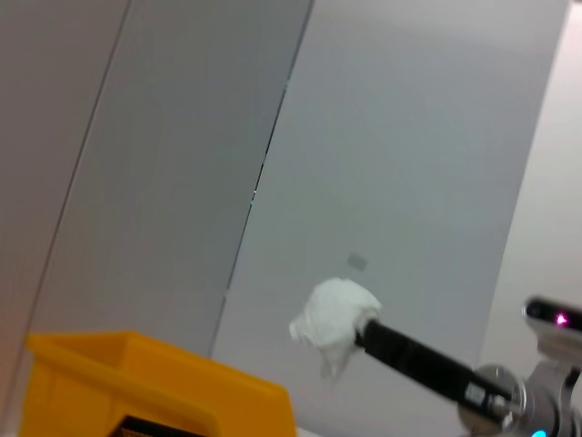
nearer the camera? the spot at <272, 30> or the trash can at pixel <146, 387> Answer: That would be the trash can at pixel <146, 387>.
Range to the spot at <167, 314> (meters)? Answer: Its depth is about 0.762m.
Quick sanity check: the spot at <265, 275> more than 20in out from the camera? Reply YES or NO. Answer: YES
